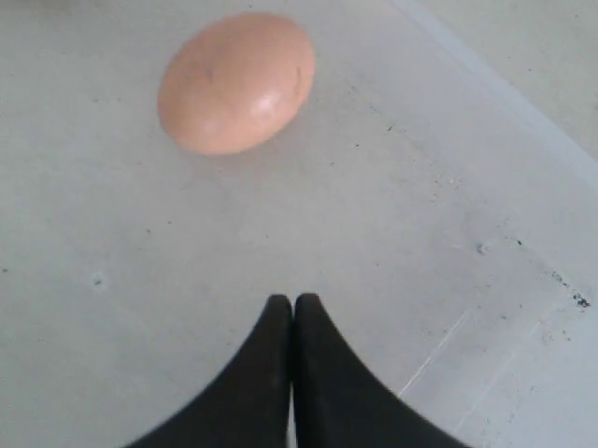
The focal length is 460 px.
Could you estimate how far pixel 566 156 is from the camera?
0.195m

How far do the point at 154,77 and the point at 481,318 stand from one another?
16.2 centimetres

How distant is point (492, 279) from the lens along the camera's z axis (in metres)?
0.187

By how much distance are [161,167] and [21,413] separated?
10.3cm

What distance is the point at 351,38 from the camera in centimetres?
19.4

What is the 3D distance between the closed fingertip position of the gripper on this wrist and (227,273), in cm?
6.6

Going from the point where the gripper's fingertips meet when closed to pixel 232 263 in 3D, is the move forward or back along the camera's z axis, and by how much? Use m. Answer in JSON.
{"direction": "forward", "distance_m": 0.060}

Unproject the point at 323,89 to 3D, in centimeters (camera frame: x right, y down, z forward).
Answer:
(1.1, -4.8, 19.1)

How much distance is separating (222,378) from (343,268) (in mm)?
109

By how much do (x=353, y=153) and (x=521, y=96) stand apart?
7.6cm

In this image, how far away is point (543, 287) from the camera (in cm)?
18.8

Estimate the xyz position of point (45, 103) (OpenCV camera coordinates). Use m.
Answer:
(-0.098, -0.039, 0.182)

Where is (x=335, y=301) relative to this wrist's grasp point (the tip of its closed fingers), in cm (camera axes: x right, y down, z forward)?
(1.6, 0.7, 6.1)

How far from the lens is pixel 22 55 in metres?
0.183

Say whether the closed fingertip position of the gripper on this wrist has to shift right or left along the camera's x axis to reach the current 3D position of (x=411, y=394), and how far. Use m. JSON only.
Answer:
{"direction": "right", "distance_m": 0.045}

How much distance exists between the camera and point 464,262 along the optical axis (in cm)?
18.7

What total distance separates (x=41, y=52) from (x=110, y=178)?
5.7 cm

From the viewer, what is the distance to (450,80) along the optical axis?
195 millimetres

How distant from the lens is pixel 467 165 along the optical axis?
7.54 inches

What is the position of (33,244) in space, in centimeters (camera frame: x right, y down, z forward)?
(-10.0, 1.5, 17.6)

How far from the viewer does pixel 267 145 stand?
186 millimetres

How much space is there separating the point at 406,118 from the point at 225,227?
8.7 cm
